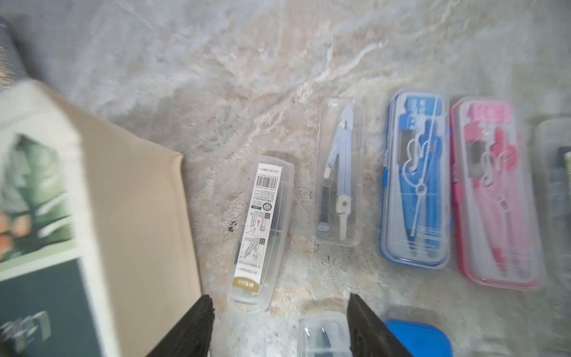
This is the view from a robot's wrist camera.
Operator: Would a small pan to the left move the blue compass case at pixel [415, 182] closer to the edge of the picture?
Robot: yes
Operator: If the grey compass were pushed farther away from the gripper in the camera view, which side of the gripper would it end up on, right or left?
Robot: right
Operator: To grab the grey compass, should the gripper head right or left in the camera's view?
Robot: right
